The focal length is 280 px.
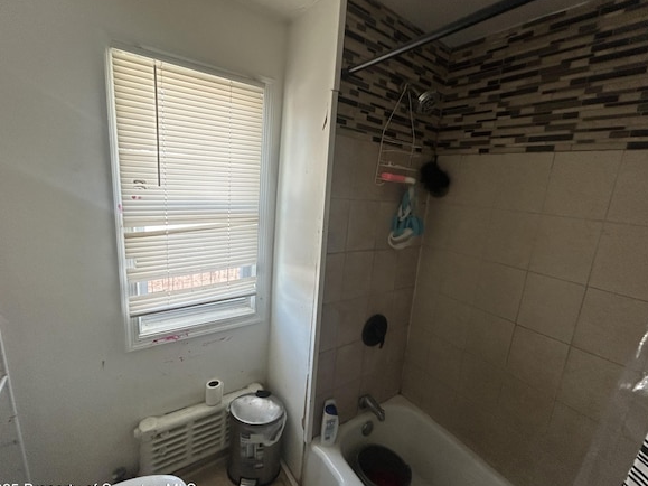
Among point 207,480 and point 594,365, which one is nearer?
point 594,365

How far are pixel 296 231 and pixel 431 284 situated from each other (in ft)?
2.61

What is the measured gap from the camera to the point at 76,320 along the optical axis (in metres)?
1.08

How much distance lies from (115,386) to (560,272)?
6.14 ft

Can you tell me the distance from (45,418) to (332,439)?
1142 mm

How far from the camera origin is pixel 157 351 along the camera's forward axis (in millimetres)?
1272

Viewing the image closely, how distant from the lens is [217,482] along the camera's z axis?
1402 millimetres

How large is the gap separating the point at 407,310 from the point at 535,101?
114cm

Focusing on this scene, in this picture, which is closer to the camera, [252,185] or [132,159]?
[132,159]

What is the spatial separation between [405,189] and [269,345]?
112 centimetres

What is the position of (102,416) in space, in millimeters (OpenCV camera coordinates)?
(-930, 729, 1195)

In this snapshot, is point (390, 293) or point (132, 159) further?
point (390, 293)

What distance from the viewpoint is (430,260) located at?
150 cm

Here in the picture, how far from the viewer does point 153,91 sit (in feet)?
3.58

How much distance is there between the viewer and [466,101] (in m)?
1.34

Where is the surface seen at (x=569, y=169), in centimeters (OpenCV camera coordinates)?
(93, -28, 102)

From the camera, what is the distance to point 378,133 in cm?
122

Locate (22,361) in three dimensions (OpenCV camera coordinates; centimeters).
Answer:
(-106, 42, 101)

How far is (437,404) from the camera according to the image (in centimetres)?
149

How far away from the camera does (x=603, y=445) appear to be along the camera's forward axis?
576 mm

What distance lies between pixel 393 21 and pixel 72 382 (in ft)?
6.42
